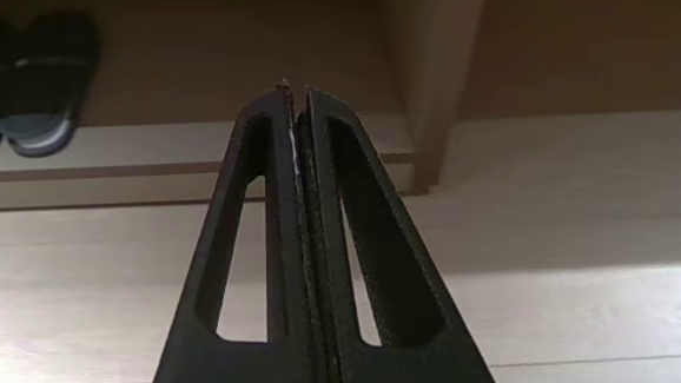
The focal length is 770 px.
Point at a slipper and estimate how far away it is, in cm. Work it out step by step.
Location: (61, 35)
Edges: (11, 75), (86, 91)
Size in pixels = sqrt((86 - 11)^2 + (91 - 75)^2) = 77 px
True size: about 10.2 cm
Distance from the camera = focal length * true size / size in pixels = 770 * 10.2 / 77 = 102.0 cm
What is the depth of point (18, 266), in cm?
92.6
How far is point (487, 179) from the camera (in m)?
1.013
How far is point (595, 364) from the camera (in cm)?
82.1
